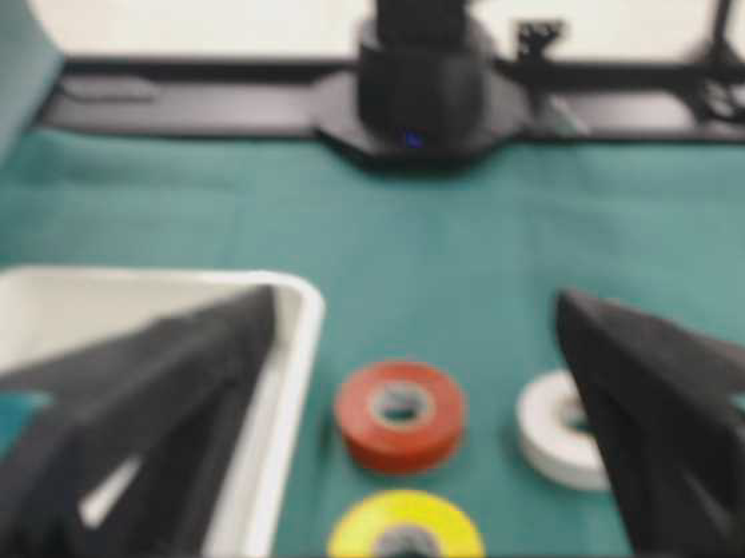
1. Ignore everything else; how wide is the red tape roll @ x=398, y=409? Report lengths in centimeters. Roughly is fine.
7 centimetres
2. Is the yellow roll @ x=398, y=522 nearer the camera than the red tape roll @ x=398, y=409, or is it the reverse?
The yellow roll
